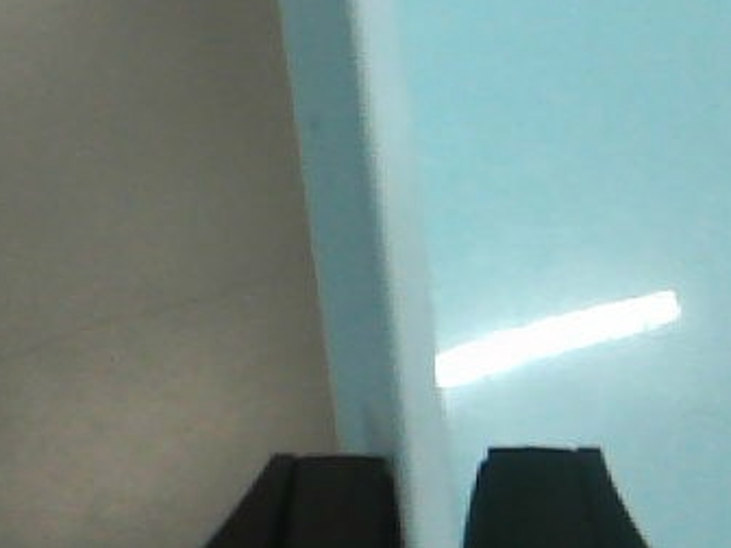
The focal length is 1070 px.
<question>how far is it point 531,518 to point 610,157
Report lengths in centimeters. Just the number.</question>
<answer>13</answer>
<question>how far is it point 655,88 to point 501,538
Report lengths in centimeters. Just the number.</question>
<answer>14</answer>
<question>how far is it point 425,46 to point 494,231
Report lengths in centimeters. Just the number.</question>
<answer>4</answer>
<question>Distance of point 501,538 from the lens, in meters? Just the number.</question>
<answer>0.09</answer>
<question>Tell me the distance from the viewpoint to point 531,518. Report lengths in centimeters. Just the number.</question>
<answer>9</answer>
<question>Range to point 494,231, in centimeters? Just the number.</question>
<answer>22</answer>
